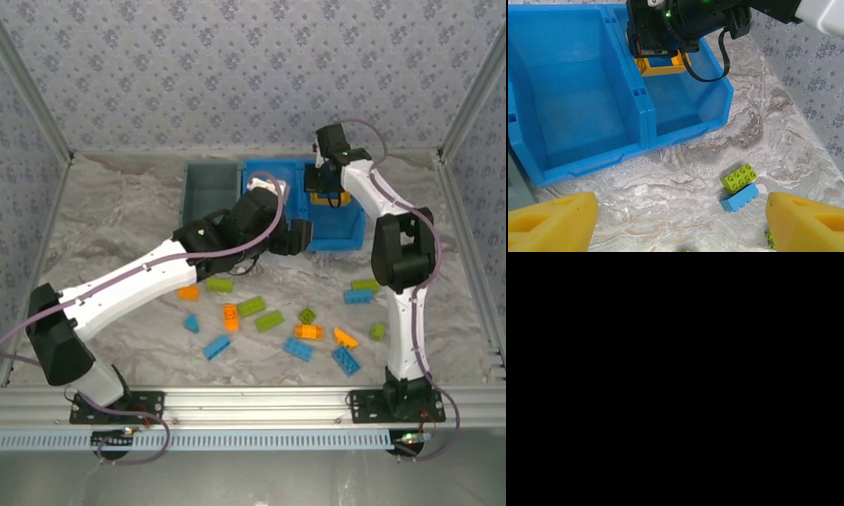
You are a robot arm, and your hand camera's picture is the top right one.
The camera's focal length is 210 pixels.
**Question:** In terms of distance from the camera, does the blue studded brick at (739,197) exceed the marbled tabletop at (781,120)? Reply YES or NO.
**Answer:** NO

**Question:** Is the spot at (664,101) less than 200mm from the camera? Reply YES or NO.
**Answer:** NO

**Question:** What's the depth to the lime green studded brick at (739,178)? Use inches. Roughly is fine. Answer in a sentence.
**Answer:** Seen from the camera, the lime green studded brick at (739,178) lies at a depth of 15in.

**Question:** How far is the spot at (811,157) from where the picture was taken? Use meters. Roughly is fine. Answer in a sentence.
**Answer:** From where the picture was taken, the spot at (811,157) is about 0.48m away.

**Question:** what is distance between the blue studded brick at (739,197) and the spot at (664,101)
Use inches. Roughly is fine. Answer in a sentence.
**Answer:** The estimated distance from the spot at (664,101) to the blue studded brick at (739,197) is 9in.

